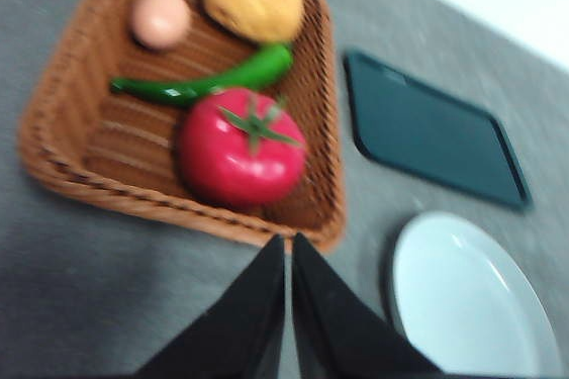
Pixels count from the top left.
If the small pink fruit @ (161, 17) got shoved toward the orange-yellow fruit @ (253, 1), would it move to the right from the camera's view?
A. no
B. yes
B.
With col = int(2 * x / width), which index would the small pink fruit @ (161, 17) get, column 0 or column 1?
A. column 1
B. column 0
B.
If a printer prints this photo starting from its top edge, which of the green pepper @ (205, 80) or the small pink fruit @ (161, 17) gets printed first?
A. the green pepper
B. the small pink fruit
B.
